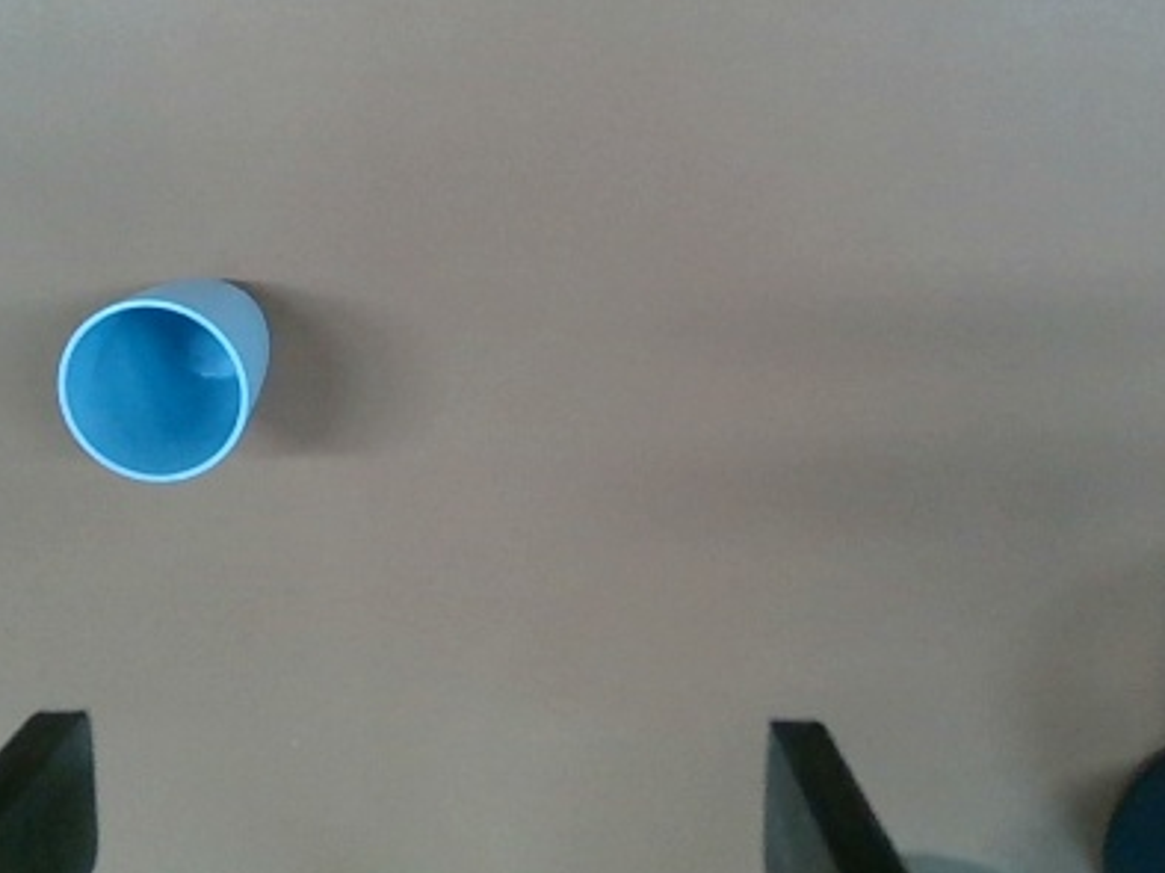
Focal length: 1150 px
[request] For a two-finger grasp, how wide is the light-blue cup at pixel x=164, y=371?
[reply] 0.08m.
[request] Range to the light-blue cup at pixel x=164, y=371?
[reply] 0.55m.
